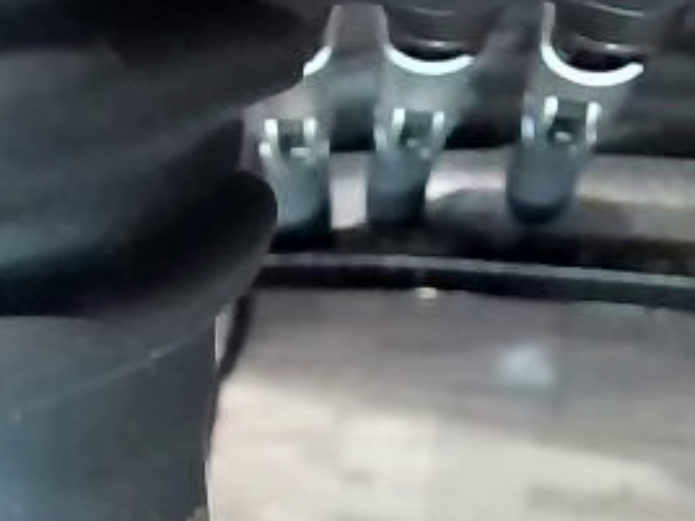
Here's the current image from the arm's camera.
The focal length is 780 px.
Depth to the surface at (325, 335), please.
The surface at (325, 335) sits about 0.200 metres away.
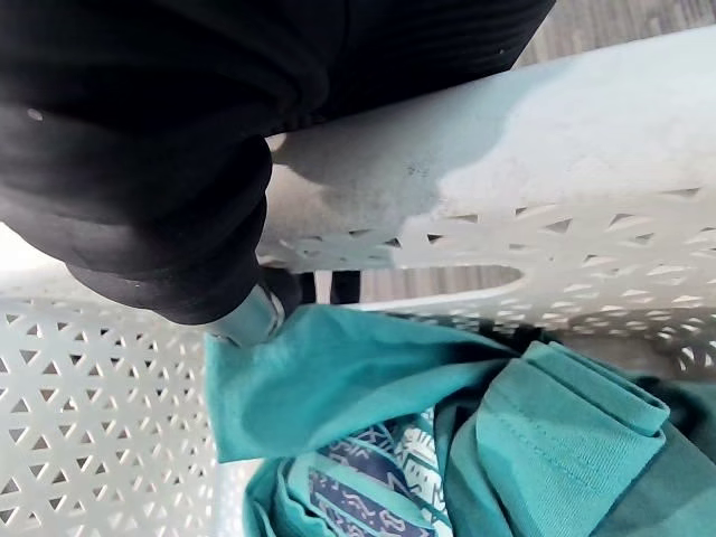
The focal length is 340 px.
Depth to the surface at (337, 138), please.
The surface at (337, 138) sits about 0.076 metres away.
